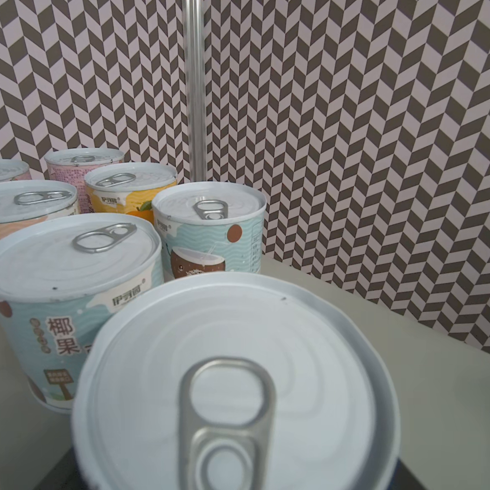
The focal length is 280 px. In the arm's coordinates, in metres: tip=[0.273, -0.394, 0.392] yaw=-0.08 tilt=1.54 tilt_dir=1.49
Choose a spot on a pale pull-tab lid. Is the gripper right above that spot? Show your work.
Pale pull-tab lid: at (213, 445)
Going straight down, the gripper lands at: (217, 426)
Offset right in the picture ~ 0.000 m
Offset up in the picture ~ -0.025 m
Picture right, in the arm's axes = (cos(yaw), sin(yaw)) = (cos(-0.08), sin(-0.08)) = (0.997, -0.080)
Picture up, in the arm's axes = (-sin(yaw), cos(yaw)) = (0.080, 0.997)
Move = offset right * picture right + offset up * picture up = 0.000 * (0.997, -0.080) + (-0.025) * (0.080, 0.997) = (-0.002, -0.025) m
New position = tip + move = (0.273, -0.394) + (-0.002, -0.025) = (0.271, -0.419) m
Length of the move = sqrt((-0.002)**2 + (-0.025)**2) = 0.025 m
Lined up (within 0.02 m)? 0.025 >= 0.02, so no
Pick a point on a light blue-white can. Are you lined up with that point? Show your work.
Light blue-white can: at (63, 273)
Going straight down, the gripper lands at: (217, 426)
Offset right in the picture ~ -0.062 m
Offset up in the picture ~ 0.040 m
Picture right, in the arm's axes = (cos(yaw), sin(yaw)) = (cos(-0.08), sin(-0.08)) = (0.997, -0.080)
Picture up, in the arm's axes = (-sin(yaw), cos(yaw)) = (0.080, 0.997)
Move = offset right * picture right + offset up * picture up = -0.062 * (0.997, -0.080) + 0.040 * (0.080, 0.997) = (-0.059, 0.045) m
New position = tip + move = (0.273, -0.394) + (-0.059, 0.045) = (0.214, -0.349) m
Length of the move = sqrt((-0.059)**2 + 0.045**2) = 0.074 m
Lined up (within 0.02 m)? 0.074 >= 0.02, so no
